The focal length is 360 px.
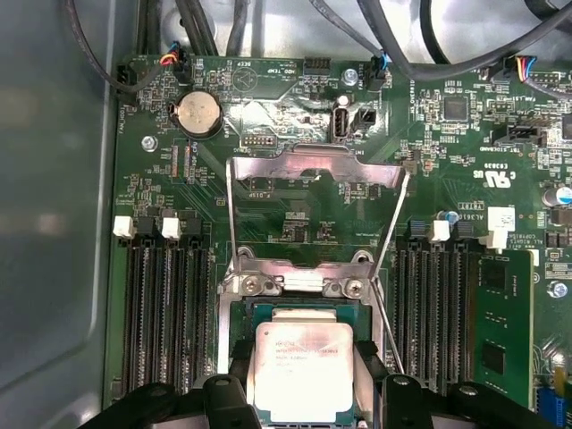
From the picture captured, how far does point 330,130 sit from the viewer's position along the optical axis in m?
0.164

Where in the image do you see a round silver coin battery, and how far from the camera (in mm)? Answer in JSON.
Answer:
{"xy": [196, 115], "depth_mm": 163}

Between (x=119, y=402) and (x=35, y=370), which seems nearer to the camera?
(x=119, y=402)

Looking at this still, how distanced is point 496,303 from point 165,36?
0.672 ft

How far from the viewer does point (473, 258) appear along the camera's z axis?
0.522 ft

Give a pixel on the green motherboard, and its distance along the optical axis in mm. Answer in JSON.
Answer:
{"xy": [294, 222], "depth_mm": 166}

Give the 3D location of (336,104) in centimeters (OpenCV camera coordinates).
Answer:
(2.4, -5.2, 16.1)

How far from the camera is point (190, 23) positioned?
0.180 metres

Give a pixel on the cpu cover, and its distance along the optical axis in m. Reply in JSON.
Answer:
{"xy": [313, 168], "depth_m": 0.165}

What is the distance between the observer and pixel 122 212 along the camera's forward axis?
16.6 cm

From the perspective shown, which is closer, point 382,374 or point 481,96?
point 382,374

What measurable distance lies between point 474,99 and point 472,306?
0.323 ft

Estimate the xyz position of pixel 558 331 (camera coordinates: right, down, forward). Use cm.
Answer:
(12.9, 5.3, 16.5)

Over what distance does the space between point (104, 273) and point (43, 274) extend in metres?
0.037

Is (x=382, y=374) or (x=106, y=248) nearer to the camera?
(x=382, y=374)

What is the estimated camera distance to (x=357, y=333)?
0.529 ft

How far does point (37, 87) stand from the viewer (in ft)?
0.385

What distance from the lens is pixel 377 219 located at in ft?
0.547

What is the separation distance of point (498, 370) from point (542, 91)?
0.402 feet

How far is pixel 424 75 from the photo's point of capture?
0.159 meters
